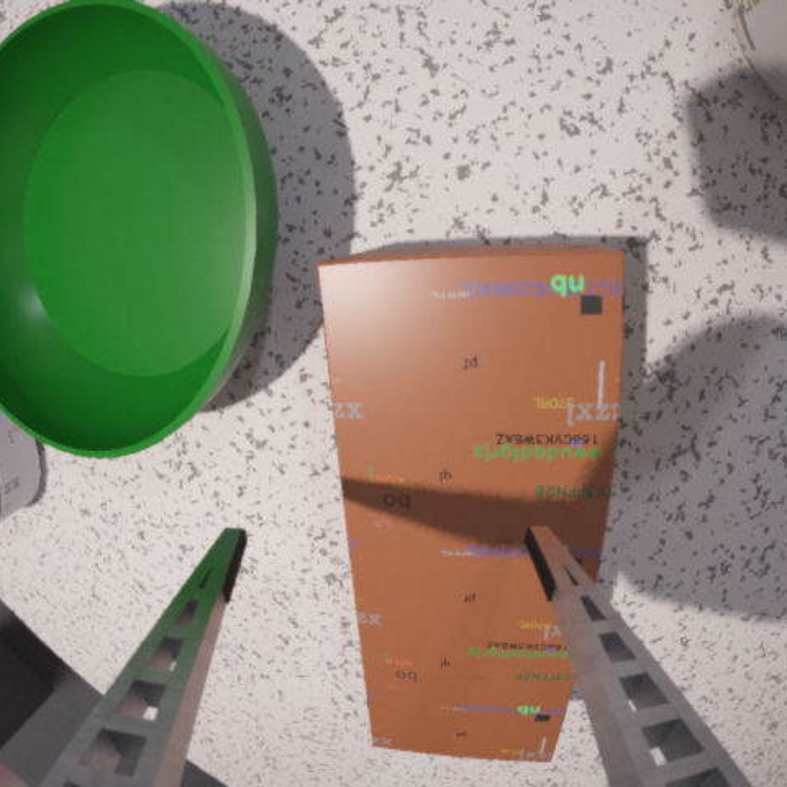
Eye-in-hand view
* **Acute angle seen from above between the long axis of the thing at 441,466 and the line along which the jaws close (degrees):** 85
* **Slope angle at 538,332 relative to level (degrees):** 0
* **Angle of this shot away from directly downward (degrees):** 22
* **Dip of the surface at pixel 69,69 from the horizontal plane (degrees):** 58
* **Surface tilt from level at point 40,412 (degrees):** 82
